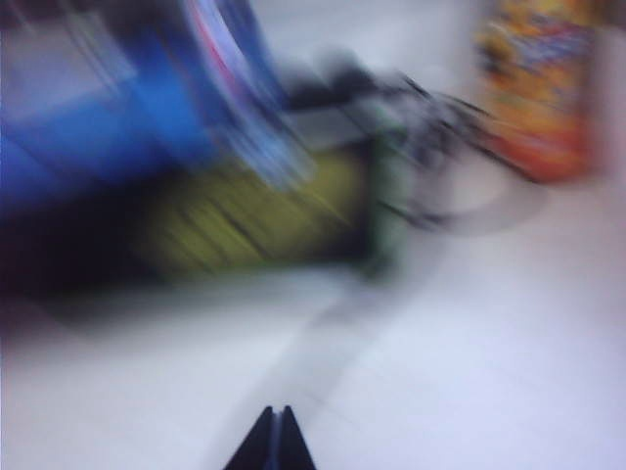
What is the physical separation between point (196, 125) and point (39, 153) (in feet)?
0.792

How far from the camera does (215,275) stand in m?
0.339

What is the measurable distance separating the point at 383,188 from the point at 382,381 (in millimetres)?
153

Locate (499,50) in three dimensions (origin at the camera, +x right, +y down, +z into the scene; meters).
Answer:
(0.168, -0.170, 0.416)

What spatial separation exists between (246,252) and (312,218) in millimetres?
59

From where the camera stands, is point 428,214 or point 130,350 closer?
point 130,350

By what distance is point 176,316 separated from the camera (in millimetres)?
419

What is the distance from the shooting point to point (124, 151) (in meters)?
0.587

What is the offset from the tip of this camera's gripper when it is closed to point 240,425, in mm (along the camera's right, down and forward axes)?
(-45, 94, 211)

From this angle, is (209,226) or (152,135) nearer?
(209,226)

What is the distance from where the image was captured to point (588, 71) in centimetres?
35.4

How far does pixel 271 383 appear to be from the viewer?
1.074 ft

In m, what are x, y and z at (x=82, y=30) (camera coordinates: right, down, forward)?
(-0.305, -0.262, 0.578)

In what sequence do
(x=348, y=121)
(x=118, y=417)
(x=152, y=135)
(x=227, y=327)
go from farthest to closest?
(x=152, y=135)
(x=348, y=121)
(x=227, y=327)
(x=118, y=417)

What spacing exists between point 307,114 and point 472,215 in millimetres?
231

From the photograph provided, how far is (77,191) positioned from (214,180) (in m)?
0.192

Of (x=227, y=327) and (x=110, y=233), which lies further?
(x=110, y=233)

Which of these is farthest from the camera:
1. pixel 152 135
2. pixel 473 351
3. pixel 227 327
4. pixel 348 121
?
pixel 152 135

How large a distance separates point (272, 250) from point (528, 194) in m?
0.247

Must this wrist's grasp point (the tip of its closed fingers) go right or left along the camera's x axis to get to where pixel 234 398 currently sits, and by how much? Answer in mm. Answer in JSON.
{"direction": "left", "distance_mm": 53}

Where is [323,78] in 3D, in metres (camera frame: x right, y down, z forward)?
(0.006, -0.199, 0.574)

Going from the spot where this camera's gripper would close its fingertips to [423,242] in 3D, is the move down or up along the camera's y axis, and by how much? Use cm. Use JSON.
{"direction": "up", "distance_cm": 2.9}

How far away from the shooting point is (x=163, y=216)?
456mm

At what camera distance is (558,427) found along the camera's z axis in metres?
0.238

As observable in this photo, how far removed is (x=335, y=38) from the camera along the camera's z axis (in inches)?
25.87

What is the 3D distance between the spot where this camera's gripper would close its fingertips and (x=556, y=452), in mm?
201

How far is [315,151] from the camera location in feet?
1.546
